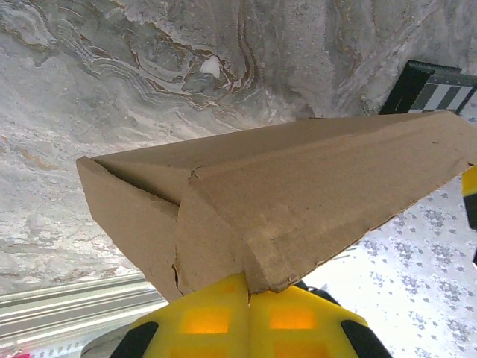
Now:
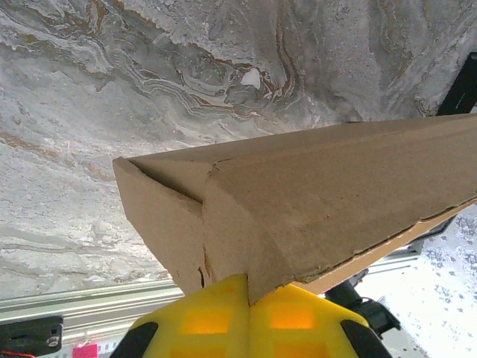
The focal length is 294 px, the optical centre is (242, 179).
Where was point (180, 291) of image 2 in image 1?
[128, 289]
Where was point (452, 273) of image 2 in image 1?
[384, 260]
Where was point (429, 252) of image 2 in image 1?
[366, 242]
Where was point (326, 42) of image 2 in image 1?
[285, 37]
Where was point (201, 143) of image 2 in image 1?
[156, 132]
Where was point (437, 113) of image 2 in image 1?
[378, 113]
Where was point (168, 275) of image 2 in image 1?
[117, 273]
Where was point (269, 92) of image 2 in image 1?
[228, 82]
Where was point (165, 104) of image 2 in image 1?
[117, 87]
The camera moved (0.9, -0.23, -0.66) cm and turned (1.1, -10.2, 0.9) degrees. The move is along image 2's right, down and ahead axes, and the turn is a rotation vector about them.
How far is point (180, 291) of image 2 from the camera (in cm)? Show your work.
Match in image 1: (128, 289)
Lens distortion: small
Corrected for the turn = (128, 289) rotated by (-1.1, 10.2, -0.9) degrees = (186, 291)
Disparity in x = 186 - 180 = 6 px, too small to triangulate
Estimated depth ≈ 44.2 cm
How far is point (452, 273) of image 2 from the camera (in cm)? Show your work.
Match in image 1: (384, 260)
Lens distortion: small
Corrected for the turn = (384, 260) rotated by (-1.1, 10.2, -0.9) degrees = (458, 273)
Disparity in x = 458 - 452 = 6 px, too small to triangulate
Estimated depth ≈ 72.0 cm
